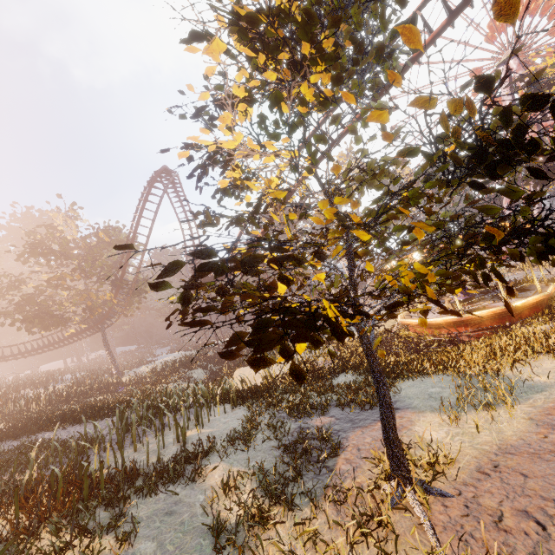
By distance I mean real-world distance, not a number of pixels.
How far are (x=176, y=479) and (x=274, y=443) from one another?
7.54 feet

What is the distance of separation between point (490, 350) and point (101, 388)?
2895 centimetres

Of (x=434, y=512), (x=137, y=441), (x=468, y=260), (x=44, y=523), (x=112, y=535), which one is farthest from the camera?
(x=137, y=441)

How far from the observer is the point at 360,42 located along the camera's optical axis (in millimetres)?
3484

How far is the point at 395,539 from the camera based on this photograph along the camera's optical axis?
3420 mm

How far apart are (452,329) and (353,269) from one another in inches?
514

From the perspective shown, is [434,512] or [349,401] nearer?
[434,512]

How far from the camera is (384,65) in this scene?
360 cm

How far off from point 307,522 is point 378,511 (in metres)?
1.09

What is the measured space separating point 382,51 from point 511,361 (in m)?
7.88

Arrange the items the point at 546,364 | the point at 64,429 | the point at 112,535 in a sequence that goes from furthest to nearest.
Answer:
the point at 64,429, the point at 546,364, the point at 112,535

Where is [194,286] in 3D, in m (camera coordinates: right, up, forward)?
(-0.66, -0.07, 2.21)

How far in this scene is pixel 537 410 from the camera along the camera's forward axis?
17.8ft

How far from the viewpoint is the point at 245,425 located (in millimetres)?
7965

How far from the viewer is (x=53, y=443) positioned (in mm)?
8562

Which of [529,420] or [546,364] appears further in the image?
[546,364]

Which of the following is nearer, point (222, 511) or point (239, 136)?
point (239, 136)

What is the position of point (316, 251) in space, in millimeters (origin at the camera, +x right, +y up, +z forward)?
(373, 242, 2625)

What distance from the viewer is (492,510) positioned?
3729mm

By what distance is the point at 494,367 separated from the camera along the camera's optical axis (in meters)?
7.10

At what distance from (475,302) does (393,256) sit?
1442 centimetres

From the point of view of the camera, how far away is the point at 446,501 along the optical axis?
405cm

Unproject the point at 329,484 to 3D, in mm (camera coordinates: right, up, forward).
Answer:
(944, -3721, 4992)
